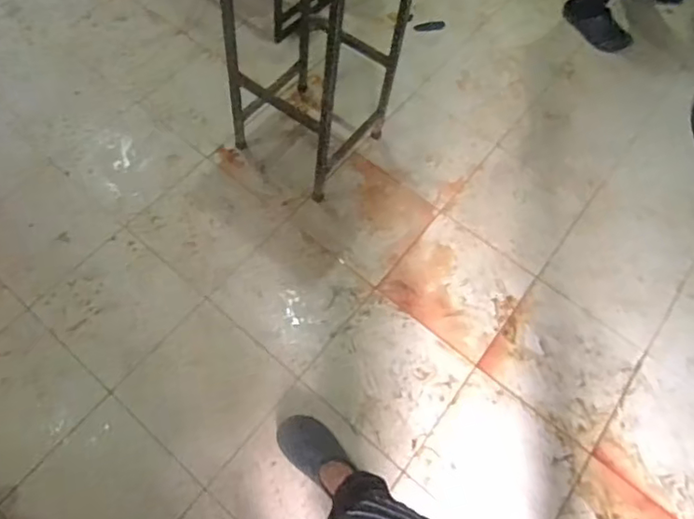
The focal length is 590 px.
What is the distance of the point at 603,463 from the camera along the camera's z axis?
1399mm

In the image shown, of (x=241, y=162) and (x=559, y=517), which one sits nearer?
(x=559, y=517)

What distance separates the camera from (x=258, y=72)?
1.84 meters

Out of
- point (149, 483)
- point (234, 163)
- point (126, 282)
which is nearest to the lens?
point (149, 483)

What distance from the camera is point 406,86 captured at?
173.7cm

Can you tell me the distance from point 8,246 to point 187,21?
85.2 centimetres

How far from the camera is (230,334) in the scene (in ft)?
4.64

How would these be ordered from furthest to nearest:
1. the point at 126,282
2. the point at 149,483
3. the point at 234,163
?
the point at 234,163, the point at 126,282, the point at 149,483

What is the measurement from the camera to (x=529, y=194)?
165.4 cm

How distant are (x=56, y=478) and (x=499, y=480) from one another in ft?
3.12

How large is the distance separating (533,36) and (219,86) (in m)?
1.04

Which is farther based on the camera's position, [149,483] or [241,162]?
[241,162]

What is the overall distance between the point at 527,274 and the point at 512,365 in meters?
0.25

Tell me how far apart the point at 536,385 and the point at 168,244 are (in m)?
0.96

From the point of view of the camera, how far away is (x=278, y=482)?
50.89 inches

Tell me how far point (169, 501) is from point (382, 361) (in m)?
0.56

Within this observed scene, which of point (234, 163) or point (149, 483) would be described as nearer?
point (149, 483)

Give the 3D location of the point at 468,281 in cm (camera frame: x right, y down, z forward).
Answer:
(30.5, 5.2, 151.9)

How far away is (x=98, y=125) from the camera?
5.233ft

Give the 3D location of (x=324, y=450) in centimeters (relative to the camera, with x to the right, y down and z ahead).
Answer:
(-5.1, 39.2, 126.2)

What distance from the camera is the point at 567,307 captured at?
1.56 meters

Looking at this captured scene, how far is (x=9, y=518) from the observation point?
1211mm

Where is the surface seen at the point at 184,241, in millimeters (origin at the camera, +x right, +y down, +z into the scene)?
(-422, -48, 1492)
